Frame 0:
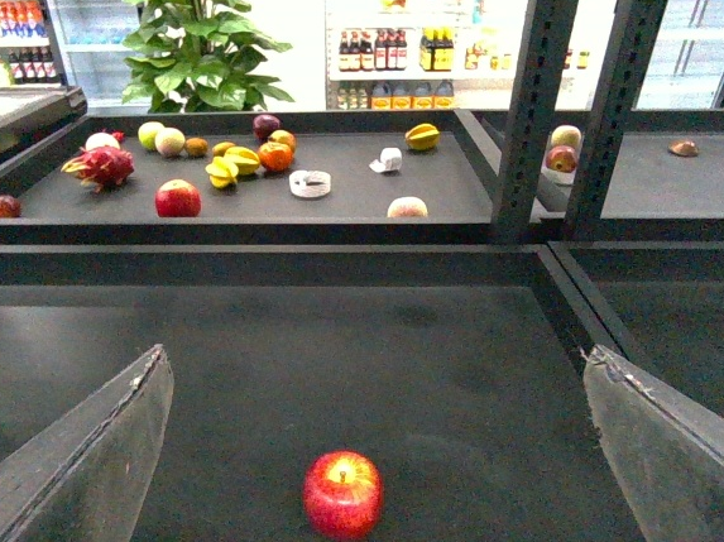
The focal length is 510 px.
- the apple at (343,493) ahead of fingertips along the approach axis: 0.208 m
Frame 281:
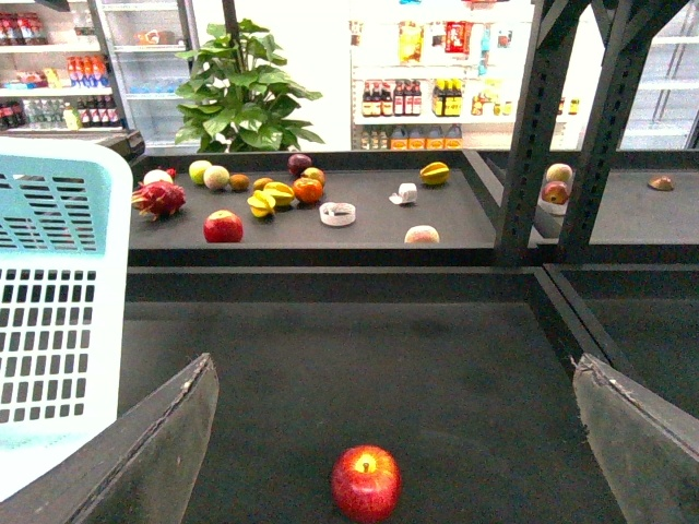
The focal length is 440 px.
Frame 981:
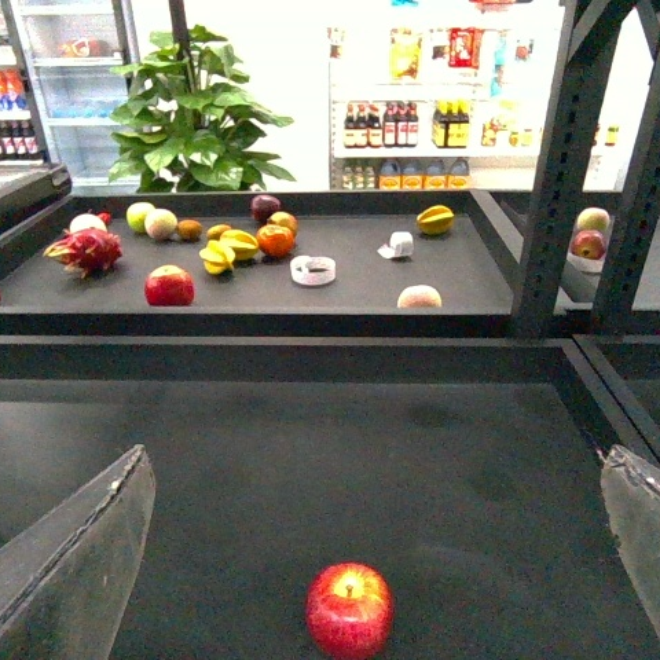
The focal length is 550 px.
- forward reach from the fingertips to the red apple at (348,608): 0.206 m
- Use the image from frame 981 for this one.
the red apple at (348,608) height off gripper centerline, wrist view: down by 0.358 m
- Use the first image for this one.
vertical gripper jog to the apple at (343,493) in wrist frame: down by 0.358 m
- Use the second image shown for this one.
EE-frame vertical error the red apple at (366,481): down by 0.357 m
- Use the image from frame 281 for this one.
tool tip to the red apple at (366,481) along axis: 0.207 m
